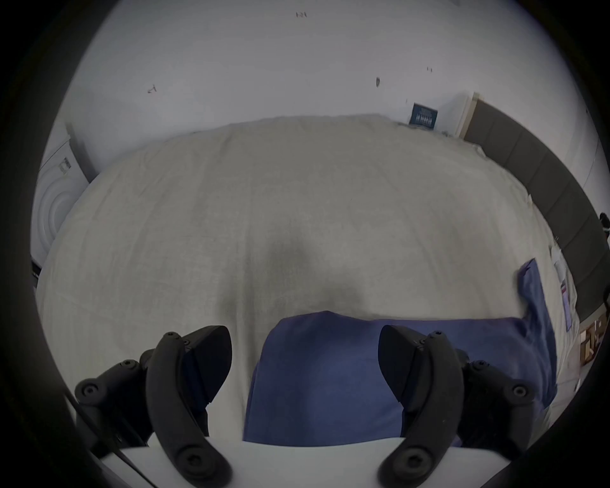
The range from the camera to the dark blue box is 644 mm.
